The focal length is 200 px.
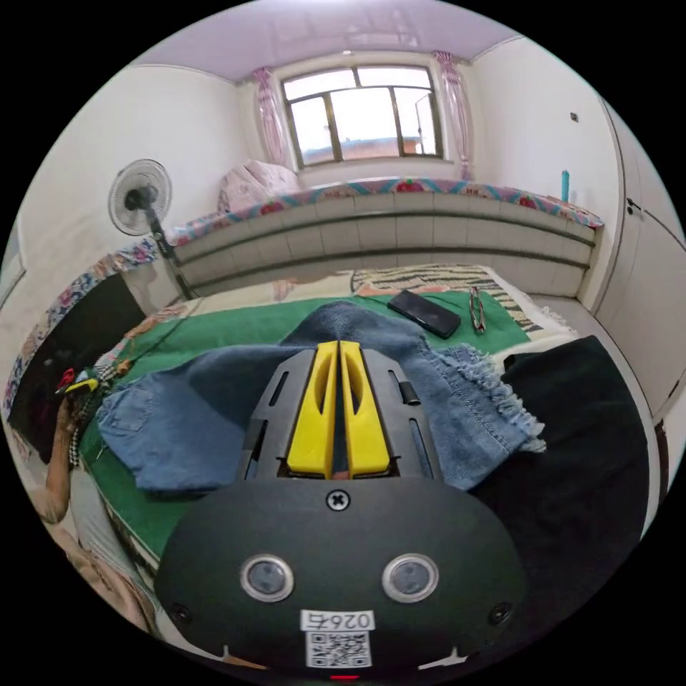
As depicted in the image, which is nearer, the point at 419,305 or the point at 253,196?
the point at 419,305

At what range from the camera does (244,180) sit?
1669mm

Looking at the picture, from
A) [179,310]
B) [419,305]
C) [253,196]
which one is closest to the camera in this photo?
[419,305]

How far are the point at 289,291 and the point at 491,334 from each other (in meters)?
0.690

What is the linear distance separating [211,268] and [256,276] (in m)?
0.419

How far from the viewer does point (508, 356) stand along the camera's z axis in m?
0.287

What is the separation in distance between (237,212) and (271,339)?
113.0cm

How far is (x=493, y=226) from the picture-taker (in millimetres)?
923

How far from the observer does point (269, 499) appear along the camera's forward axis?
0.045 m

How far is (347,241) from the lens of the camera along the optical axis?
116.3 cm

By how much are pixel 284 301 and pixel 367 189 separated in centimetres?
84.0

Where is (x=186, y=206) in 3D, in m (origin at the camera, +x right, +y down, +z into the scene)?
(-1.663, -1.517, 1.401)

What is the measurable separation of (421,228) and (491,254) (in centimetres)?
52.2

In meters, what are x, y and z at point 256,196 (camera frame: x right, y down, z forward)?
(-0.959, -1.694, 1.733)

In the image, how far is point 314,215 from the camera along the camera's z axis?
1.062 metres

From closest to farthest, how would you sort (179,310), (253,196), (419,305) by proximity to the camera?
1. (419,305)
2. (179,310)
3. (253,196)

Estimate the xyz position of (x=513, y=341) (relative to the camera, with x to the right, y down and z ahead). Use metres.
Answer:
(0.419, -0.020, 0.393)

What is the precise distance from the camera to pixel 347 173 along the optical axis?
2347mm

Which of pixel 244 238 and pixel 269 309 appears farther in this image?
pixel 244 238

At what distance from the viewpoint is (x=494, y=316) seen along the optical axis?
1.518 ft

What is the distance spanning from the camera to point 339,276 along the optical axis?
0.770 meters

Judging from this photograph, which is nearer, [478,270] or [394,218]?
[478,270]

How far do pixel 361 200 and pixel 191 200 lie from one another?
196.3cm
